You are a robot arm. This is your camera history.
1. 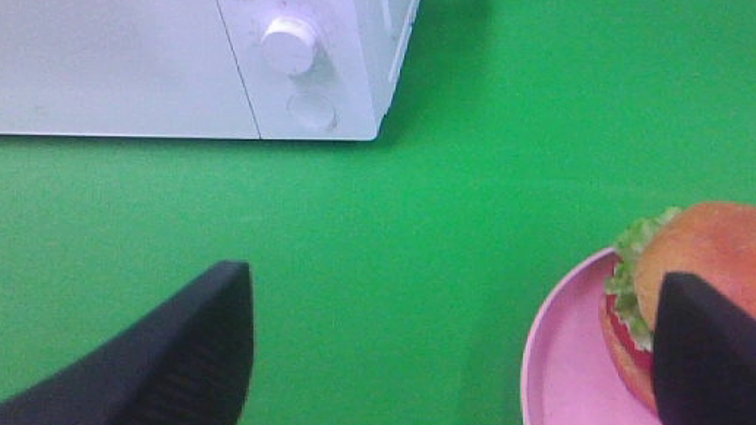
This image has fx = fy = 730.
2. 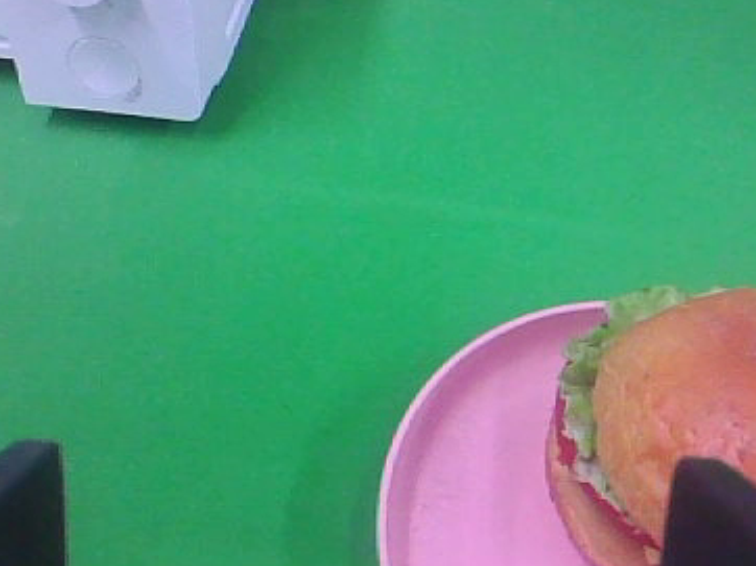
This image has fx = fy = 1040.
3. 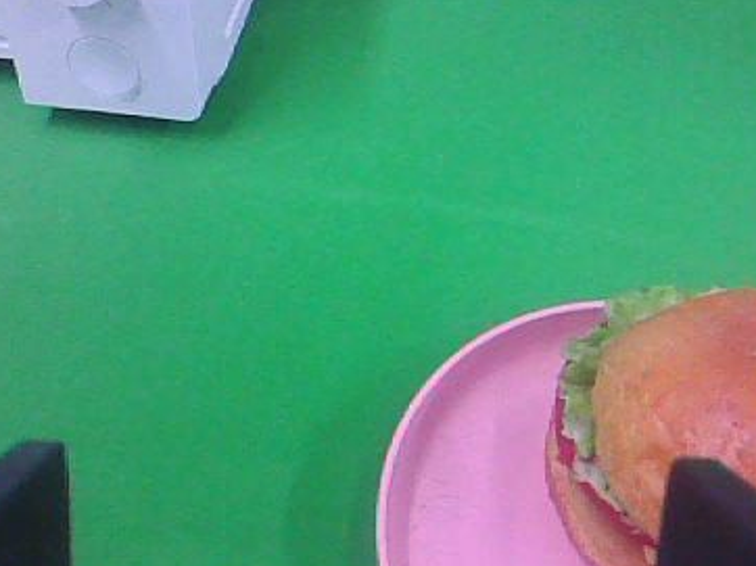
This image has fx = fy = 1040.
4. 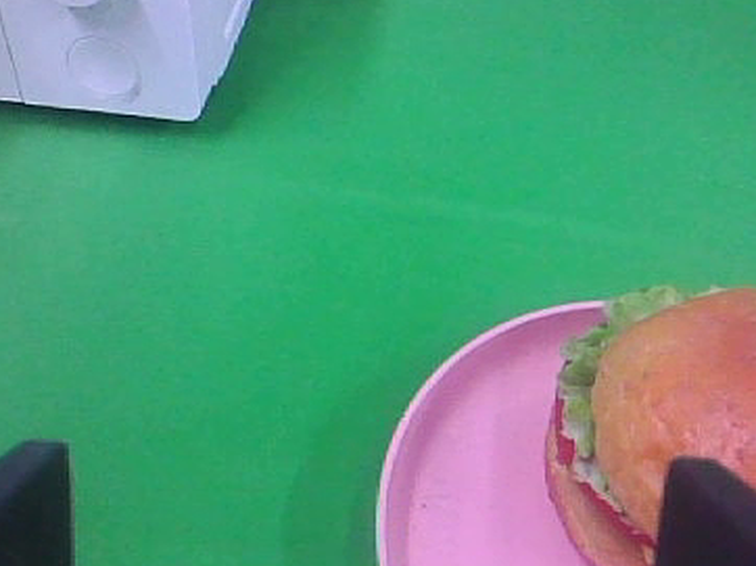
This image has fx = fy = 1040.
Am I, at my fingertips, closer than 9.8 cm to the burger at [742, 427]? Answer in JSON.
{"value": false}
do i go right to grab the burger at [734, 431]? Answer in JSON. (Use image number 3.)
{"value": true}
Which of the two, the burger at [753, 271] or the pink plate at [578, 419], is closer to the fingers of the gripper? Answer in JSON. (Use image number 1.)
{"value": "burger"}
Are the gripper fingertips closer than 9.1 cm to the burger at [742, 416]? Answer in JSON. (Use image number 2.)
{"value": false}
